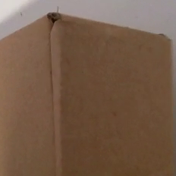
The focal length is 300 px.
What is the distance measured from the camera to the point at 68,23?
0.225ft

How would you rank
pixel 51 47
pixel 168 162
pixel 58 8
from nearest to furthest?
pixel 51 47
pixel 168 162
pixel 58 8

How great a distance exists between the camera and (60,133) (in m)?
0.067

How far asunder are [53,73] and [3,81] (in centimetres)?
3.2

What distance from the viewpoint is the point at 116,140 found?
0.250 feet

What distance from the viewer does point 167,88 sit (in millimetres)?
89

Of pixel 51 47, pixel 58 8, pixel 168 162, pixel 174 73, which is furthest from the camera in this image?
pixel 58 8

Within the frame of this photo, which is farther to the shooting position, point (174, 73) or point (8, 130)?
point (174, 73)

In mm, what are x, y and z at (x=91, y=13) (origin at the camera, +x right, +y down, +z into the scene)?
(1, -35, 144)

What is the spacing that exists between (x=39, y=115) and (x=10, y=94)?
0.066ft

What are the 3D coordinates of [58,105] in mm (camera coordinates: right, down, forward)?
(-7, 4, 67)

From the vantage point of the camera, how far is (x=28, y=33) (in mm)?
77

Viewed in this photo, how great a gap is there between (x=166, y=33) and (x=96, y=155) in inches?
2.53

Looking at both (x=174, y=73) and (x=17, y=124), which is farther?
(x=174, y=73)

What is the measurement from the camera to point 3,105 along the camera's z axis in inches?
3.70

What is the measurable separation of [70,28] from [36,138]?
0.029 metres

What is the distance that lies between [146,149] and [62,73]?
3.4cm

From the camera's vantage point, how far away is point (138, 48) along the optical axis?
8.2 centimetres

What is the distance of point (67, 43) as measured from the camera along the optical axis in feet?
0.225

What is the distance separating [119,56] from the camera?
0.078m

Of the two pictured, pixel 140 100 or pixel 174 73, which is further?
pixel 174 73

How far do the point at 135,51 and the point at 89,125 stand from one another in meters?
0.024

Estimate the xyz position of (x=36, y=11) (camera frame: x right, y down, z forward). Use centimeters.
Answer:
(-3.0, -4.3, 17.2)
